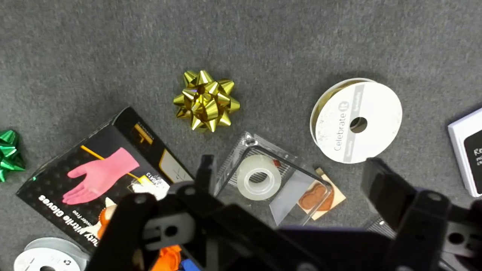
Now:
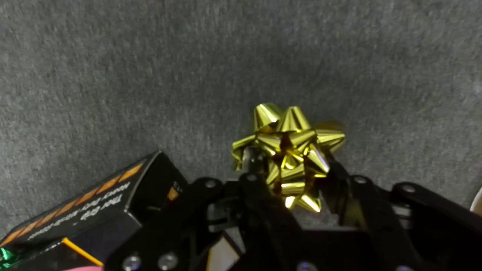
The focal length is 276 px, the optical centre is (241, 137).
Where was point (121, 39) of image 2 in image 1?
[101, 43]
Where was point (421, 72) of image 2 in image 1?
[261, 50]
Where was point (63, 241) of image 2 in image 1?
[81, 147]
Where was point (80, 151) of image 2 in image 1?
[82, 111]
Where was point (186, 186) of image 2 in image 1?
[147, 125]
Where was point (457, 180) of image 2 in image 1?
[298, 109]
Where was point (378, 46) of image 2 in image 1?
[237, 38]
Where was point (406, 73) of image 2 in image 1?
[254, 51]
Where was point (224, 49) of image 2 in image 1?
[157, 45]
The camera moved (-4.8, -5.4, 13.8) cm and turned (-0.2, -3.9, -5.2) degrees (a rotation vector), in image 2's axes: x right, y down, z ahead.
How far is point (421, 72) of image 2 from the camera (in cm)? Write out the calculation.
In image 1: (261, 50)
Lens distortion: small
With the camera's turn undone = (261, 50) rotated by (0.2, 3.9, 5.2) degrees = (288, 51)
Disparity in x = 288 - 421 = -133 px
Pixels from centre = 288 - 241 = 47 px
Depth = (focal length * move right - pixels from centre * move ahead) / disparity = (276 * (-4.8) - 47 * 13.8) / (-133) = (-1324.8 - 648.6) / (-133) = -1973.4 / (-133) = 14.8 cm
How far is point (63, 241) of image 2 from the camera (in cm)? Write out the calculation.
In image 1: (81, 147)
Lens distortion: small
With the camera's turn undone = (81, 147) rotated by (0.2, 3.9, 5.2) degrees = (105, 133)
Disparity in y = 133 - 241 = -108 px
Pixels from centre = 133 - 137 = -4 px
Depth = (focal length * move down - pixels from centre * move ahead) / disparity = (276 * (-5.4) - (-4) * 13.8) / (-108) = (-1490.4 - (-55.2)) / (-108) = -1435.2 / (-108) = 13.3 cm
